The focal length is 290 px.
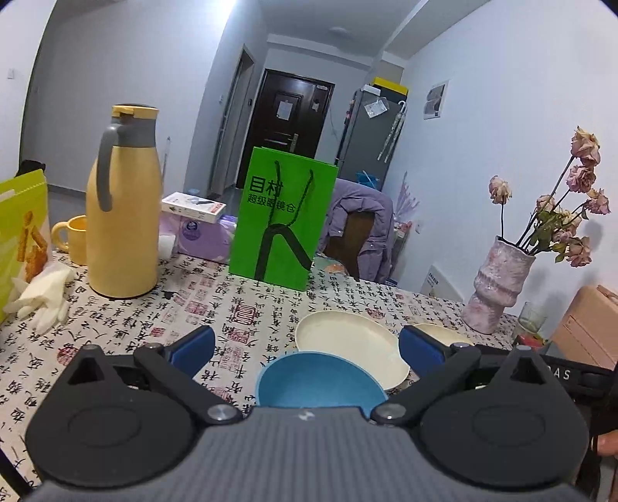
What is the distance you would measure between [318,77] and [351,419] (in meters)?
5.174

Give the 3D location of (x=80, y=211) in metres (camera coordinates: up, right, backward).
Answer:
(0.499, -2.516, -2.433)

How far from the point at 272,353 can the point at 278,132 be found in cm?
479.6

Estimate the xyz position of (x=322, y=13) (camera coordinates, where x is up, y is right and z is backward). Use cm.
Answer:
(302.3, 18.2, -263.5)

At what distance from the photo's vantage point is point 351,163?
3.067m

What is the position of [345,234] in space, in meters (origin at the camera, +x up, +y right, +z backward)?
(0.103, 0.172, -1.304)

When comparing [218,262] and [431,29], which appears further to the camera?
[431,29]

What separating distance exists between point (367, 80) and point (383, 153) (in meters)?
1.954

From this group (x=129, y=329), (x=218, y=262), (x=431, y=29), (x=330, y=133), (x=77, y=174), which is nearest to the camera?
(x=129, y=329)

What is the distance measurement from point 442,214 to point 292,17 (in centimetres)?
338.1

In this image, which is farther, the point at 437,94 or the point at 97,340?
the point at 437,94

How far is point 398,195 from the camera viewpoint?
2590 millimetres

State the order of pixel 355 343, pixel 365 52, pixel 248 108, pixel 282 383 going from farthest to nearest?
1. pixel 248 108
2. pixel 365 52
3. pixel 355 343
4. pixel 282 383

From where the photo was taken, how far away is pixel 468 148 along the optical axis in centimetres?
149.3

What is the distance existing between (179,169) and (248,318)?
2.592 meters

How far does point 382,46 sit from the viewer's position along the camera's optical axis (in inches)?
124.36

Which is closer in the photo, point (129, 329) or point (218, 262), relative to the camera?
point (129, 329)

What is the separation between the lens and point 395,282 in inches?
85.43

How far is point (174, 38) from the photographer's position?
6.676 ft

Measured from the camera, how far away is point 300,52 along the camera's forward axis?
4.007 meters

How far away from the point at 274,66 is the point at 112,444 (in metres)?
5.278

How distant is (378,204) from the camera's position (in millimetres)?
1273

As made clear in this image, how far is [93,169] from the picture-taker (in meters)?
0.352
